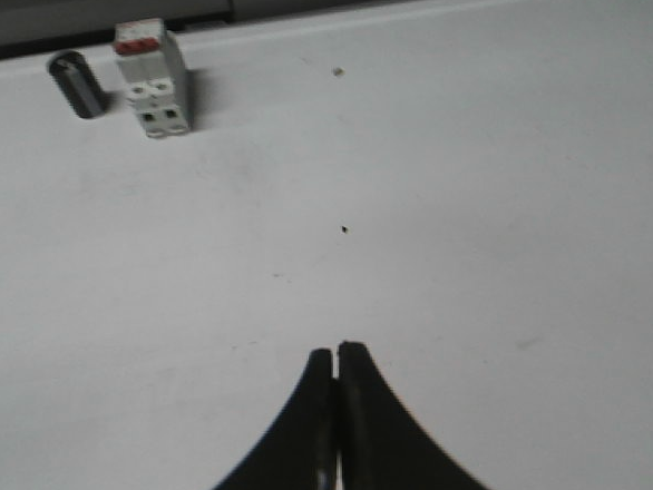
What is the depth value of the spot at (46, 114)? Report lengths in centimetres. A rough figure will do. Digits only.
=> 48
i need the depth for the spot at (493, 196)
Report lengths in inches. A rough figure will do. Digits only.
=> 15
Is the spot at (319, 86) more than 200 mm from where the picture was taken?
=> Yes.
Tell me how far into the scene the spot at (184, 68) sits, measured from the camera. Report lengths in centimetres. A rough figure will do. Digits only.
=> 47
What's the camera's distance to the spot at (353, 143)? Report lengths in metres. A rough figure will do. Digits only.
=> 0.43
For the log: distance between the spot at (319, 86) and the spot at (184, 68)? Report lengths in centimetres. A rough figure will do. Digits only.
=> 12
